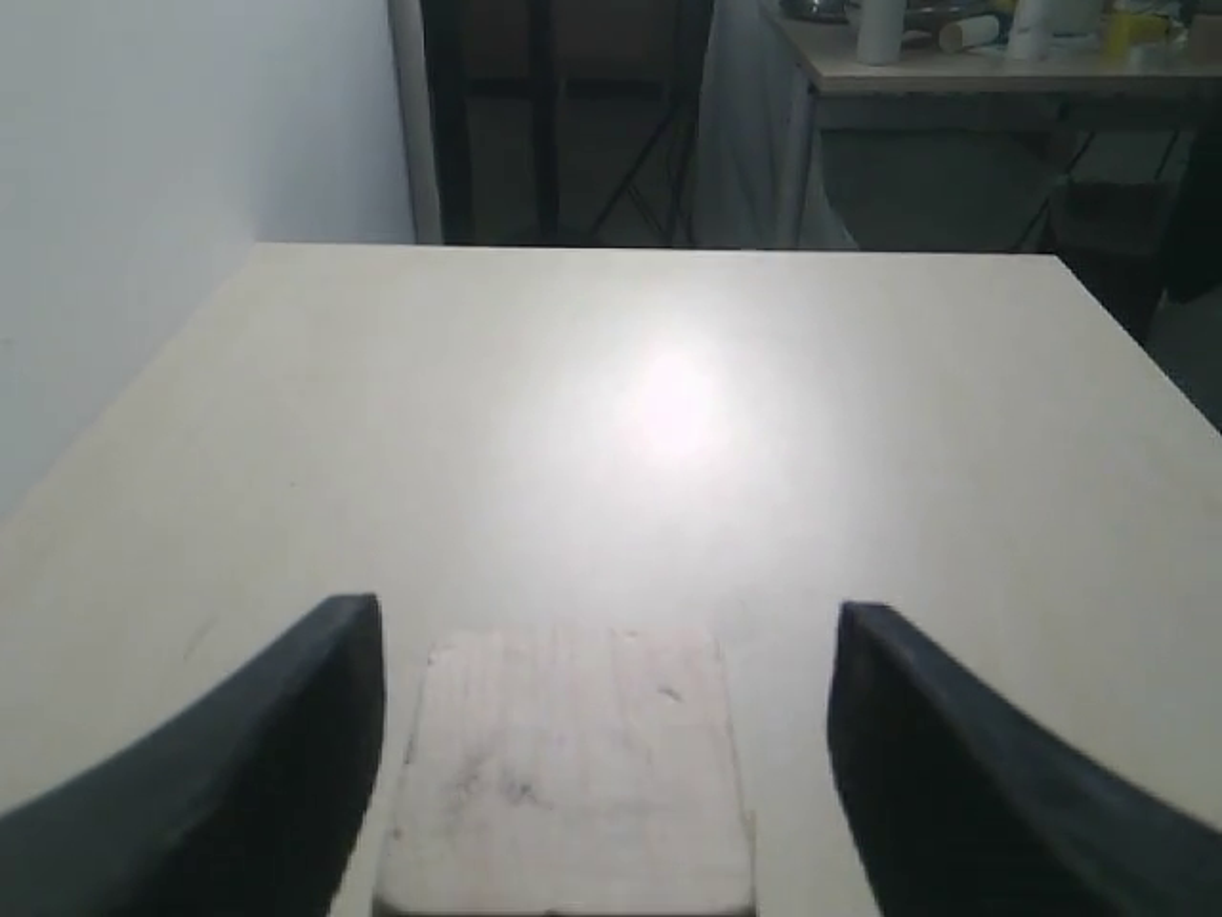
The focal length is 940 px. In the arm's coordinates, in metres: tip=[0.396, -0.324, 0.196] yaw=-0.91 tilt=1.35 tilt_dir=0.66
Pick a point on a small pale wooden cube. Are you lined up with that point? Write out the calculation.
Small pale wooden cube: at (569, 784)
Spot straight below the gripper: (620, 666)
Error right in the image ≈ -0.006 m
Error up in the image ≈ -0.019 m
Image right, in the arm's axes = (cos(yaw), sin(yaw)) = (cos(-0.91), sin(-0.91)) = (0.614, -0.790)
Image up, in the arm's axes = (-sin(yaw), cos(yaw)) = (0.790, 0.614)
Move = error right * image right + error up * image up = -0.006 * (0.614, -0.790) + (-0.019) * (0.790, 0.614) = (-0.019, -0.007) m
Target = tip + move = (0.396, -0.324) + (-0.019, -0.007) = (0.377, -0.331) m
Distance to move = sqrt((-0.019)^2 + (-0.007)^2) = 0.02025 m
Lined up (within 0.02 m)? 0.02025 >= 0.02, so no
